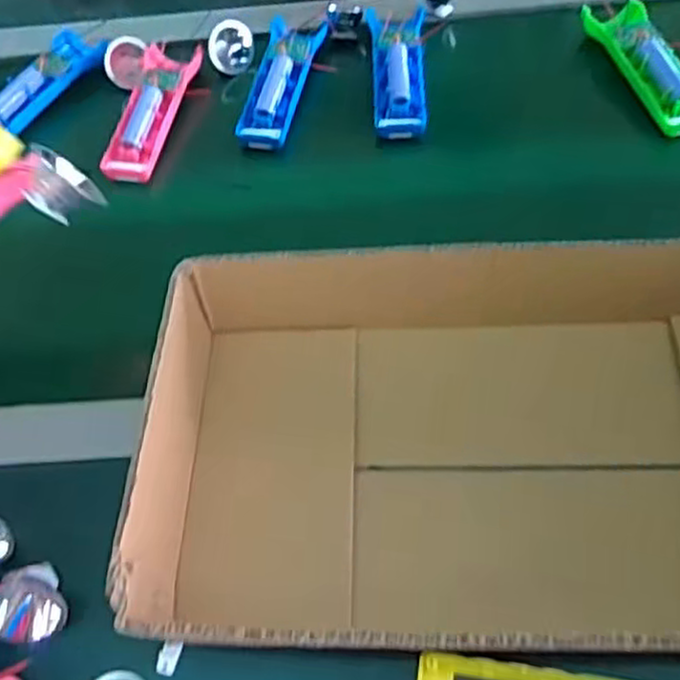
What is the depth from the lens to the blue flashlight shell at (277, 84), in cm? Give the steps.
Edge pixels: (325, 17), (271, 151)
Real span across the line of sight ~ 13.1 cm
Apparent span = sqrt((325 - 271)**2 + (151 - 17)**2) = 144 px
Focal length ~ 710 px
Distance from the camera = focal length * real span / apparent span = 710 * 13.1 / 144 = 64.6 cm
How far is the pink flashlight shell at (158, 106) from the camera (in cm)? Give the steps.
Edge pixels: (197, 44), (140, 184)
Real span across the line of sight ~ 13.6 cm
Apparent span = sqrt((197 - 140)**2 + (184 - 44)**2) = 151 px
Distance from the camera = focal length * real span / apparent span = 710 * 13.6 / 151 = 63.9 cm
